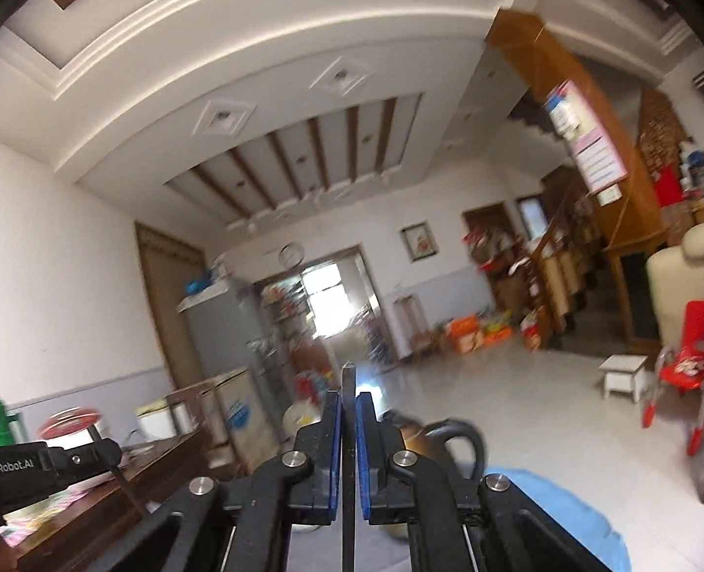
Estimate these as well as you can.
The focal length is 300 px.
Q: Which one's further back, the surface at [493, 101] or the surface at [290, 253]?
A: the surface at [290, 253]
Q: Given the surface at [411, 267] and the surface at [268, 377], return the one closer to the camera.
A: the surface at [268, 377]
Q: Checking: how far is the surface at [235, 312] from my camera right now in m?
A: 2.84m
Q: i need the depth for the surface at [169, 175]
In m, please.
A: 2.22m
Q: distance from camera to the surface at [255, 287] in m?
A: 4.70m
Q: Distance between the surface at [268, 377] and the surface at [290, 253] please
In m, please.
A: 2.35m
